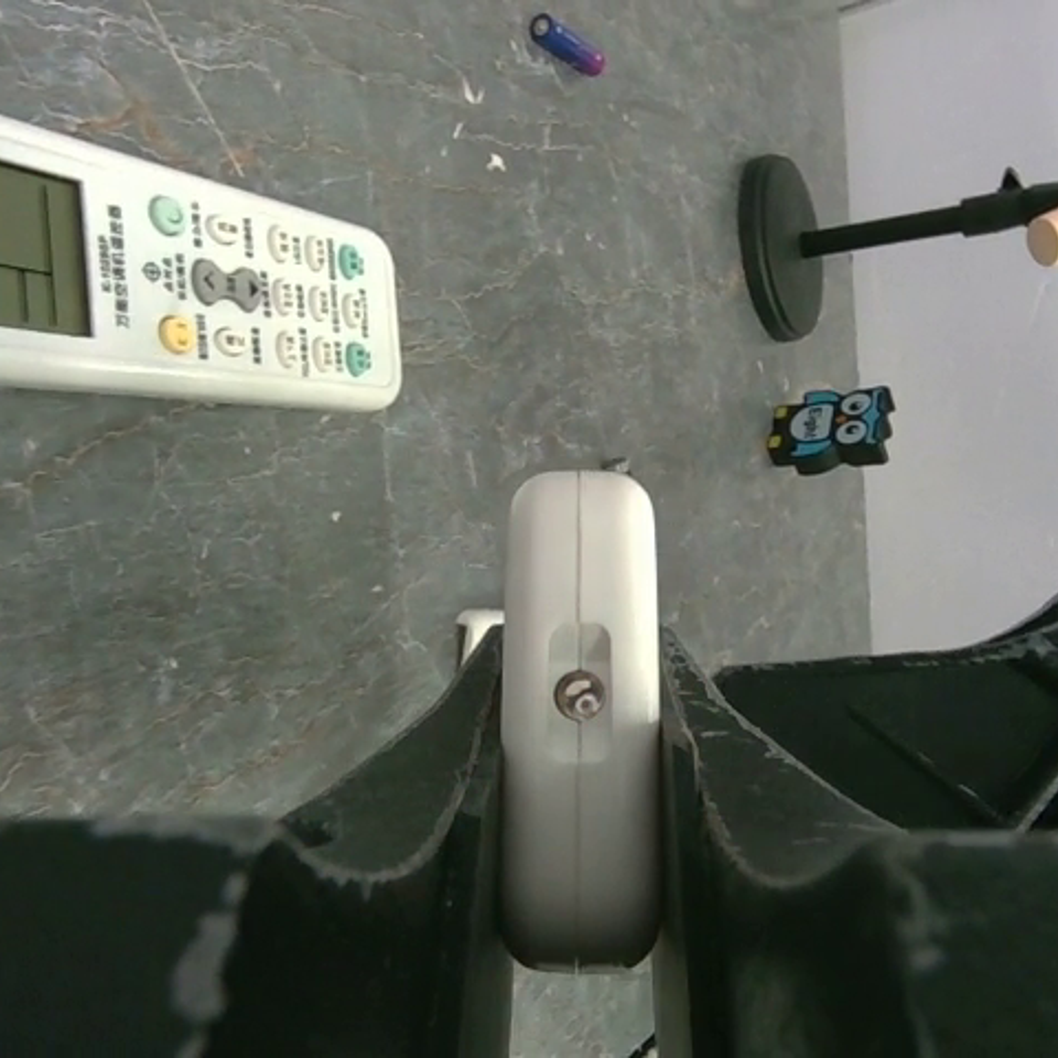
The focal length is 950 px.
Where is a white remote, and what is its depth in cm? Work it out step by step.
Position in the image: (36, 263)
Edges: (90, 392), (108, 150)
Apparent size = sqrt((108 - 90)**2 + (392 - 150)**2) = 243 px
Physical size ~ 4.9 cm
Distance from the camera = focal length * physical size / apparent size = 950 * 4.9 / 243 = 19.2 cm
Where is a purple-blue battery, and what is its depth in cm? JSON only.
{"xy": [580, 49], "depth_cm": 38.6}
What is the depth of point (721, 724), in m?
0.106
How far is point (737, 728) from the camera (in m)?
0.104
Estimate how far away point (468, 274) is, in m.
0.326
